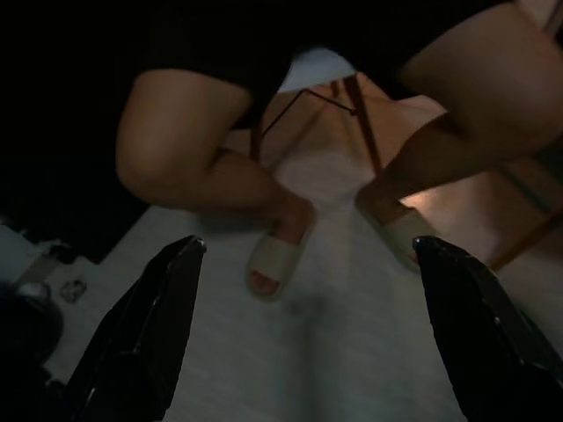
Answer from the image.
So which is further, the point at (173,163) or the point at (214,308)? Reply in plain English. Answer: Probably the point at (214,308).
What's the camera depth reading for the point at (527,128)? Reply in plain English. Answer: I'd estimate 43.3 cm.
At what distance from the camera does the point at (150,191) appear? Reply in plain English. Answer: I'd estimate 48.3 cm.
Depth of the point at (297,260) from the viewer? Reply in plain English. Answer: Approximately 83.6 cm.
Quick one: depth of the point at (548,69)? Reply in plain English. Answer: The camera is 41.1 cm from the point at (548,69).
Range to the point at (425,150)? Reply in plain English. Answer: About 55.8 cm.
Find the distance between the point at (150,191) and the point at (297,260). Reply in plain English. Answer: I get 43.3 cm.
